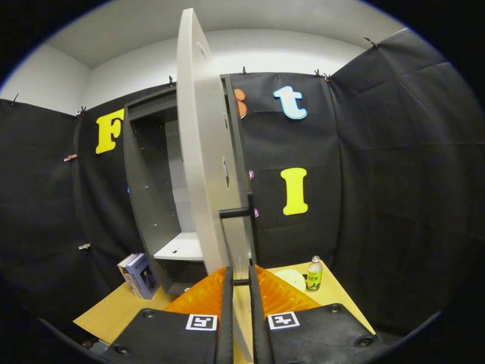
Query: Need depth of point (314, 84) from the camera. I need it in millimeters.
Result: Point (314, 84) sits about 952 millimeters away.
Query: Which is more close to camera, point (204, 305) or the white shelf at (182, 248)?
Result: Point (204, 305), by the look of it.
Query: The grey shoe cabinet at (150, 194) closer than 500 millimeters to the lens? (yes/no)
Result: no
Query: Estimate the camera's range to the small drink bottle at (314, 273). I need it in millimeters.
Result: It's roughly 535 millimeters from the lens.
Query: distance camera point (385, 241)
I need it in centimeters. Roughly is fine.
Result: Its depth is about 67 centimeters.
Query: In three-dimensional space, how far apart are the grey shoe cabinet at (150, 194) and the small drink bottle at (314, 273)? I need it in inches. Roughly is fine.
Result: About 27 inches, straight-line.
